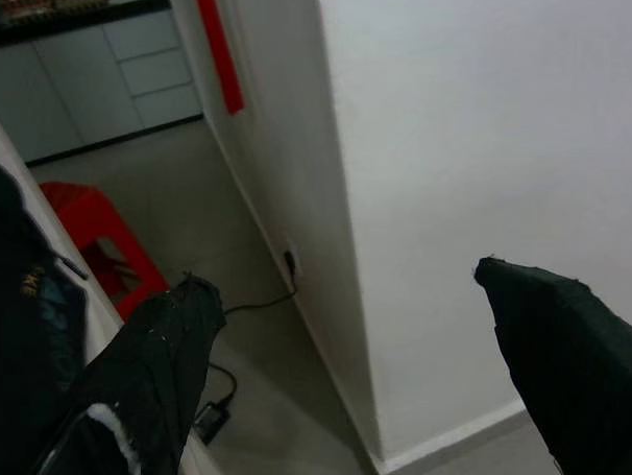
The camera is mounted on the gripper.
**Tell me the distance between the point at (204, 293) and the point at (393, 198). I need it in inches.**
~14.0in.

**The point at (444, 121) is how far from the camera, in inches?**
~16.1in.

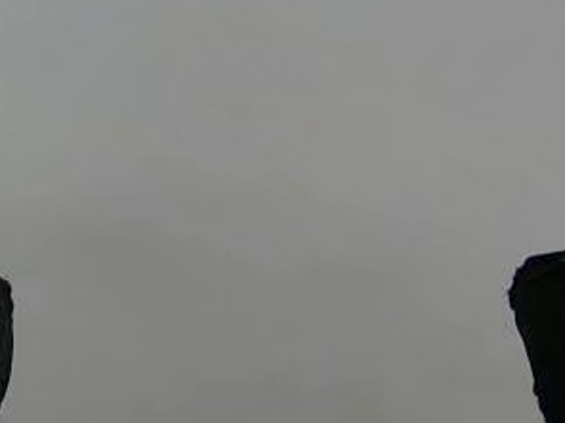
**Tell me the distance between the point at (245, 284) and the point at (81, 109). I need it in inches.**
~7.1in.

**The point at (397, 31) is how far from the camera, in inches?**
~19.0in.

